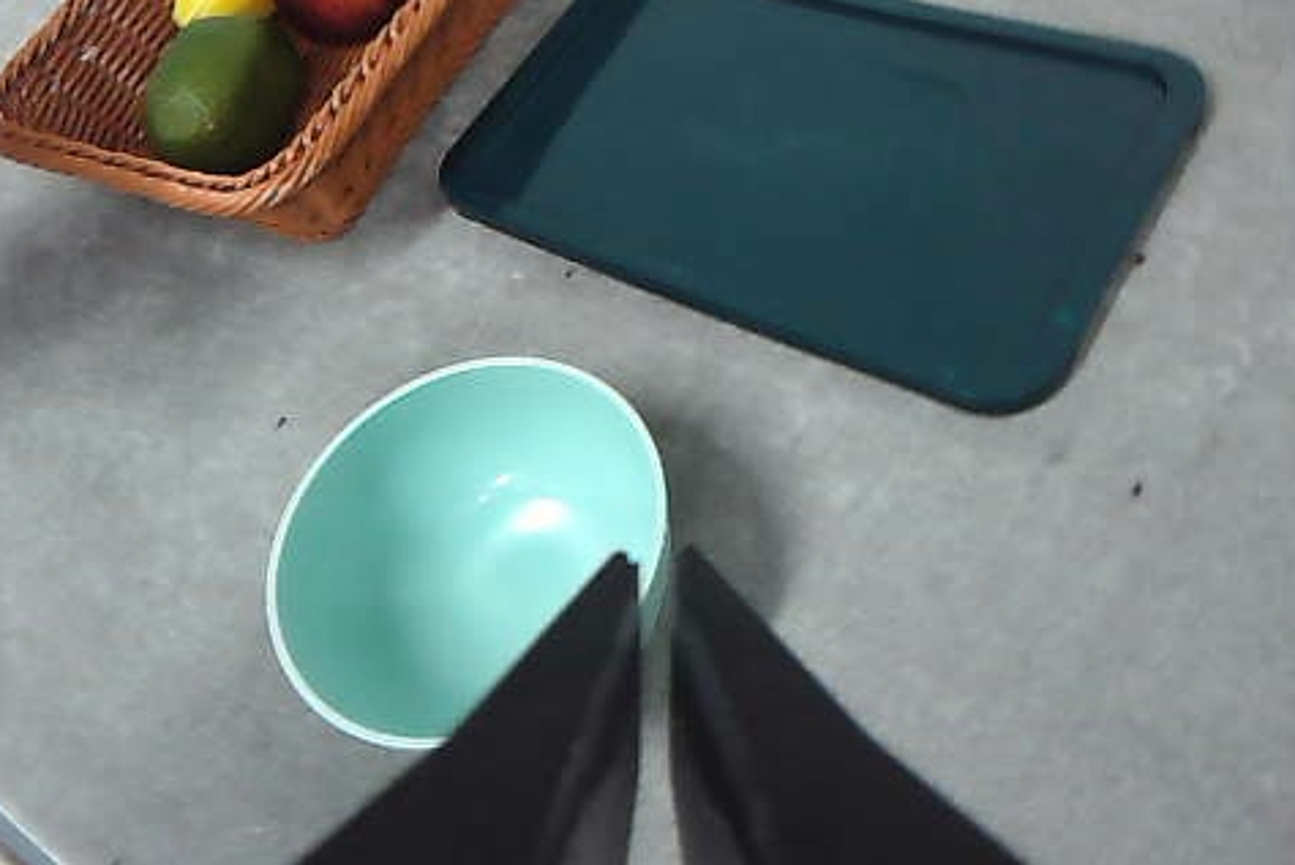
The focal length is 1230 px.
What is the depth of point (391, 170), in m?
0.533
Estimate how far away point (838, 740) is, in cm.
8.4
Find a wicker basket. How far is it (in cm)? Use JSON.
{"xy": [61, 110], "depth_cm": 56.1}
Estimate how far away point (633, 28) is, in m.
0.542
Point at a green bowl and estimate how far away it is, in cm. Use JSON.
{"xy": [459, 511], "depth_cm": 40.6}
